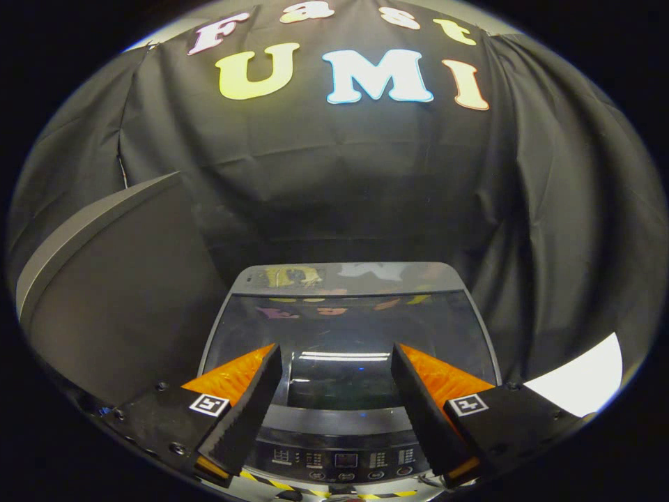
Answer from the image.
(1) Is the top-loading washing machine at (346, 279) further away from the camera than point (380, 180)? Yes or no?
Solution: No
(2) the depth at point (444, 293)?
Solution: About 31.0 cm
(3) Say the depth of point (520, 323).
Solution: About 63.7 cm
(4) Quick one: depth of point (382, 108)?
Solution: About 60.6 cm
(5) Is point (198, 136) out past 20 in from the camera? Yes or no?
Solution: Yes
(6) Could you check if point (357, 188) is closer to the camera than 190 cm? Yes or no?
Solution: Yes
